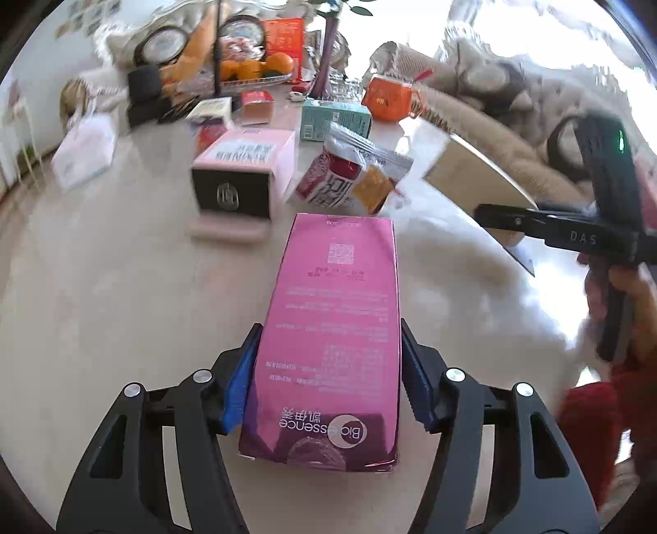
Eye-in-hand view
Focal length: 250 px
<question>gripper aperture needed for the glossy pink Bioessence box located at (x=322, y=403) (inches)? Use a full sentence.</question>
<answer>The width across the glossy pink Bioessence box located at (x=322, y=403) works out to 2.2in.</answer>
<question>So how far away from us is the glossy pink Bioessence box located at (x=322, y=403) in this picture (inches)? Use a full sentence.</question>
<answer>The depth of the glossy pink Bioessence box located at (x=322, y=403) is 3.2in.</answer>
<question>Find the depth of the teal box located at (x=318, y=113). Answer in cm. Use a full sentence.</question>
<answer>The distance between the lens and the teal box located at (x=318, y=113) is 26.1cm.</answer>
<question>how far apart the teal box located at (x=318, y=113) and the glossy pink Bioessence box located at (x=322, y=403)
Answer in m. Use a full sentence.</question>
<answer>The estimated distance from the glossy pink Bioessence box located at (x=322, y=403) to the teal box located at (x=318, y=113) is 0.292m.</answer>
